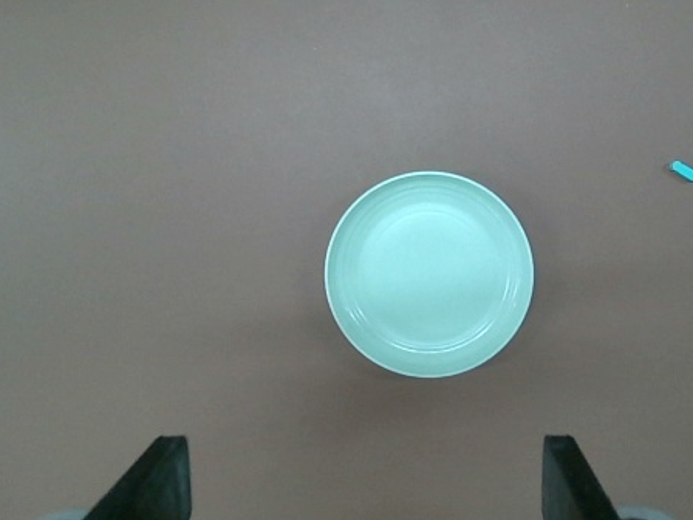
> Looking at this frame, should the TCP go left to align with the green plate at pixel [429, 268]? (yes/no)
no
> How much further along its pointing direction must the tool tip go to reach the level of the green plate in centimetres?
42.5
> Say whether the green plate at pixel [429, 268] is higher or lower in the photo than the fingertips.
higher
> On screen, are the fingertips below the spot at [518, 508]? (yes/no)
no
